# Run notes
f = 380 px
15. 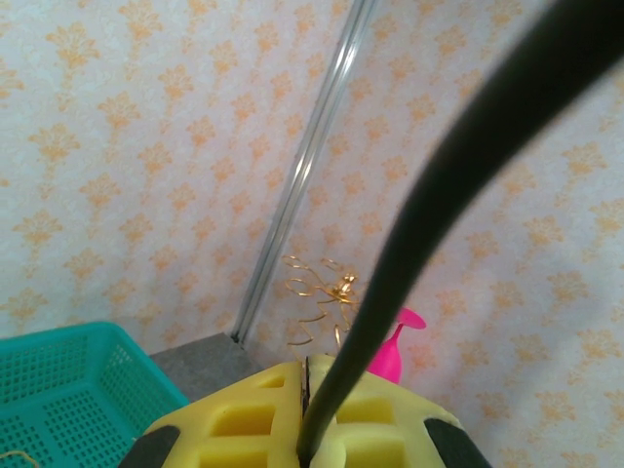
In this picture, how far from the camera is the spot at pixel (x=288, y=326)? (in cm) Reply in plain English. Approximately 92.1 cm.
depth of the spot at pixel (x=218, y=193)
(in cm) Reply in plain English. About 74.2 cm from the camera.
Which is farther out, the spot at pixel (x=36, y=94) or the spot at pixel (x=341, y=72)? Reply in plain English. The spot at pixel (x=341, y=72).
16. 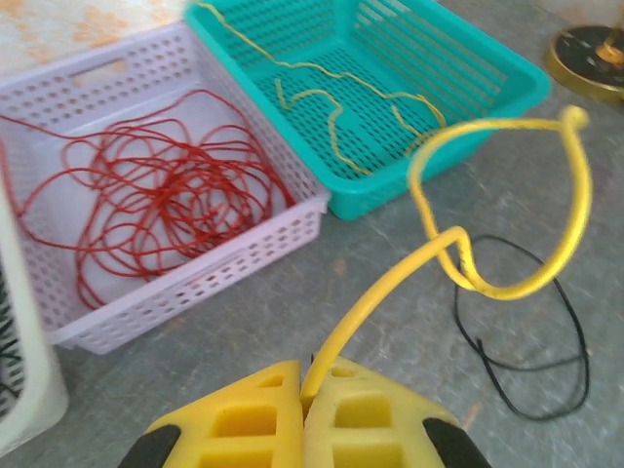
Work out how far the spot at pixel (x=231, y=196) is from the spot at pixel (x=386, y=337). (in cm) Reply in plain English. Somewhere around 22.1 cm.
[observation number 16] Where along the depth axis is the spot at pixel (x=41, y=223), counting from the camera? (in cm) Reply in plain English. Roughly 37.3 cm from the viewpoint.
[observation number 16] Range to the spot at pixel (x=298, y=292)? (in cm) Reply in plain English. It's about 37.0 cm away.
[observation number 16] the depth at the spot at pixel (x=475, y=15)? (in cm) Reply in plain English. Roughly 62.5 cm.
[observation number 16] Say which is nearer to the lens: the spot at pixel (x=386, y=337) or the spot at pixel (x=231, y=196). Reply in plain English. I'd say the spot at pixel (x=386, y=337).
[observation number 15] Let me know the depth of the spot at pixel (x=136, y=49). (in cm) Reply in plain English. It's 51.3 cm away.
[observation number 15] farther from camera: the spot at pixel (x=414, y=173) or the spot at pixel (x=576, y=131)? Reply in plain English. I think the spot at pixel (x=414, y=173).
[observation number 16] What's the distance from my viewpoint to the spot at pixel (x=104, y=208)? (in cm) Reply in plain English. Depth: 41.8 cm.
